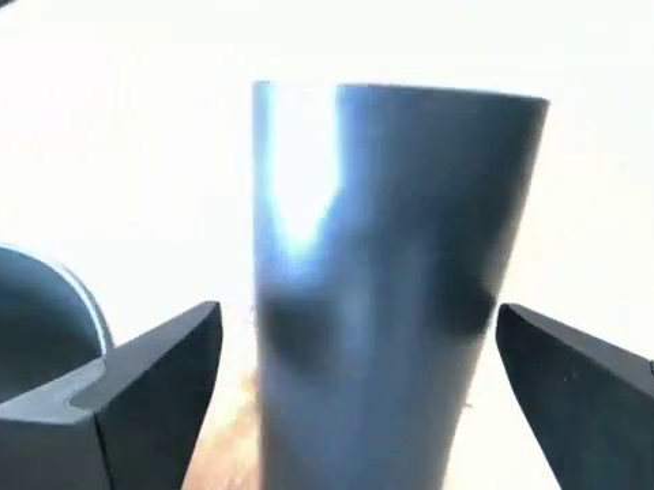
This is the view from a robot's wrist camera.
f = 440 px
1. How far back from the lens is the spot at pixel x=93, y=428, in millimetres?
57 mm from the camera.
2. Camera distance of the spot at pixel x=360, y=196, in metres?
I'd say 0.077 m.
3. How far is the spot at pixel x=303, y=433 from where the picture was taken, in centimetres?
I'd say 9.6 cm.
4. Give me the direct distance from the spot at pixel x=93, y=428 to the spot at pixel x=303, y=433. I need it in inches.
They're about 1.9 in apart.
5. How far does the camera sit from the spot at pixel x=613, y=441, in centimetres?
Maybe 6.9 cm.
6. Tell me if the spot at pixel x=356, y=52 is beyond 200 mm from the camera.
yes
